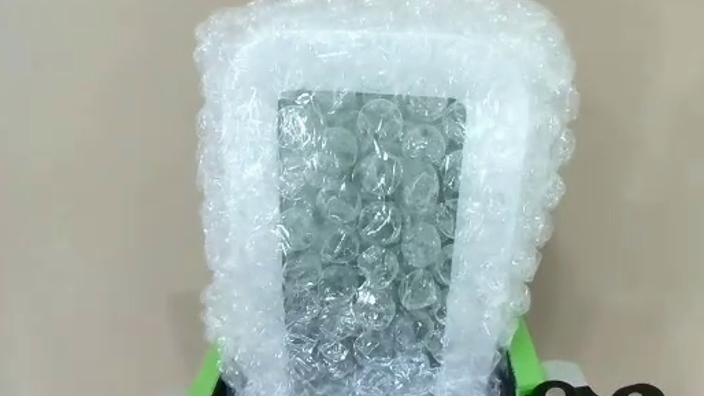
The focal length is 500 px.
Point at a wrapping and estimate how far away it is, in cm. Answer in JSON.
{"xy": [388, 140], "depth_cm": 10.1}
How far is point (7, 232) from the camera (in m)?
0.189
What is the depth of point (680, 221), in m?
0.167
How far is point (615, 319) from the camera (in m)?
0.175
